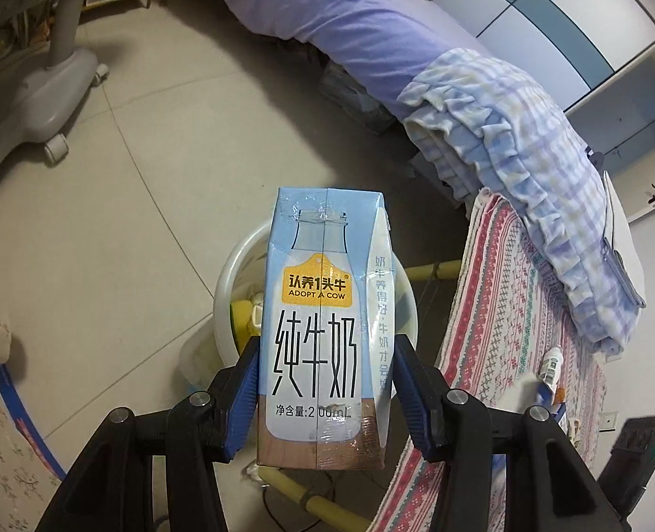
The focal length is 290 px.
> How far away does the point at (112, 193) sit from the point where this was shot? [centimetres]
Approx. 45.2 cm.
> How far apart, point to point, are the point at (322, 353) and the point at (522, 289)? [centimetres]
Approx. 42.0 cm.
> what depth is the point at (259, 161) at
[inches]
Approx. 24.9 in.
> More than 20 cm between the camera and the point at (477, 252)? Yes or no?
Yes.
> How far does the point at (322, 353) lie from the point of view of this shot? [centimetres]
Approx. 9.7 cm.
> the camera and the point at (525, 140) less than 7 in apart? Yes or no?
No.
